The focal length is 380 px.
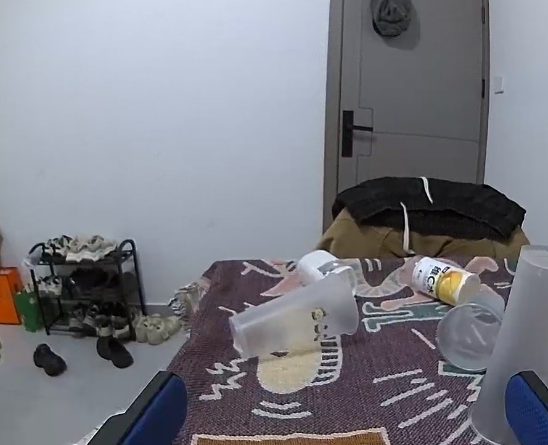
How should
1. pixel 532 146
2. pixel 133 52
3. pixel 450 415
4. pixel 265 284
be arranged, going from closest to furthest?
pixel 450 415 → pixel 265 284 → pixel 532 146 → pixel 133 52

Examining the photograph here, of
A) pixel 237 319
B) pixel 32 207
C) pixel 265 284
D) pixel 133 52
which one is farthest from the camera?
pixel 32 207

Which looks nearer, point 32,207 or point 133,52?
point 133,52

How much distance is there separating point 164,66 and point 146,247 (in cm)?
96.2

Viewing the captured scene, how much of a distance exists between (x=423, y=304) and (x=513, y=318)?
0.321 metres

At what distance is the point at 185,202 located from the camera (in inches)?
76.75

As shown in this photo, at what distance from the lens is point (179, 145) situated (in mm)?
1887

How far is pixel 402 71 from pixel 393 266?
144.9 centimetres

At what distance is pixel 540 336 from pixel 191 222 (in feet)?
6.079

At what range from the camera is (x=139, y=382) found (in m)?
1.540

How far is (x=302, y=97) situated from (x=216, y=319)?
1525 mm

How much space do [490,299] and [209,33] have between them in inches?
71.02

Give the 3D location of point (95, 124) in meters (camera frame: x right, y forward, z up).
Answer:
(-0.983, 1.862, 0.545)

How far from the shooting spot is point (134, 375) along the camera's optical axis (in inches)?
62.20

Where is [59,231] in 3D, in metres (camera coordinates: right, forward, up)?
(-1.282, 1.995, -0.021)

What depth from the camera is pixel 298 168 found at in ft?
6.242

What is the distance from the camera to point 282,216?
1.959 m

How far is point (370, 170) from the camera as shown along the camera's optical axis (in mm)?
1888

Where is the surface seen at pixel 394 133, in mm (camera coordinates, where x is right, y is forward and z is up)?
(600, 1843, 465)

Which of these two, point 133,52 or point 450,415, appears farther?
point 133,52

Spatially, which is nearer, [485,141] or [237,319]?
[237,319]

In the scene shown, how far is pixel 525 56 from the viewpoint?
4.495ft

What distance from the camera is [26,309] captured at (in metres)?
1.879
